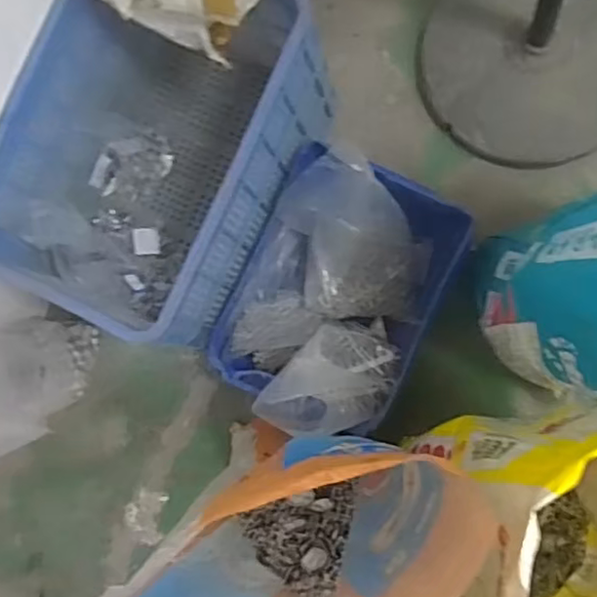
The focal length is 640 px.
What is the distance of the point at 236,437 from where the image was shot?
3.617 ft

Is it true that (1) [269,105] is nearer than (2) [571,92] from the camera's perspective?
Yes

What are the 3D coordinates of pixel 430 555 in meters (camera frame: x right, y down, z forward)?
(0.113, 0.220, 0.520)

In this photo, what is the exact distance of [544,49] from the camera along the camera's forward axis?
1059 mm

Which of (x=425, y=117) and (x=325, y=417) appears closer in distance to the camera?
(x=325, y=417)

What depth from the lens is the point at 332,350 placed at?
998 mm

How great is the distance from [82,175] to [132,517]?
1.937 ft

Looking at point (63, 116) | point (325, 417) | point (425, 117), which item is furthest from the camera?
point (425, 117)

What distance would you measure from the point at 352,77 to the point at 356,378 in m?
0.575

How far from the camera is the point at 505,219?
108.1cm

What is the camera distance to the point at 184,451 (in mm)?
1122

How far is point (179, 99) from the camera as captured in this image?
48.44 inches

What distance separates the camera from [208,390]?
1.128m

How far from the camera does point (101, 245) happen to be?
1.106 m

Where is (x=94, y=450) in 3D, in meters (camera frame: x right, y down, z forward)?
(-0.353, 0.269, 1.134)

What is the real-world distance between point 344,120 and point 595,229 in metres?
0.705

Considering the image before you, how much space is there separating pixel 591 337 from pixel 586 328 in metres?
0.014

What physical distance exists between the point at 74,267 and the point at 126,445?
0.329 m

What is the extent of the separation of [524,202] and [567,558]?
57.0 cm

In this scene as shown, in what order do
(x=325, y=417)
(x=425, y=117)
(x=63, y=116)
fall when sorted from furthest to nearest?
1. (x=425, y=117)
2. (x=63, y=116)
3. (x=325, y=417)

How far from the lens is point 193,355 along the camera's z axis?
3.781 feet

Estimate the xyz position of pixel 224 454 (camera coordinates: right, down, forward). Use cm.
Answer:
(-12.6, 27.5, 111.2)

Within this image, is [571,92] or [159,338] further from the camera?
[571,92]
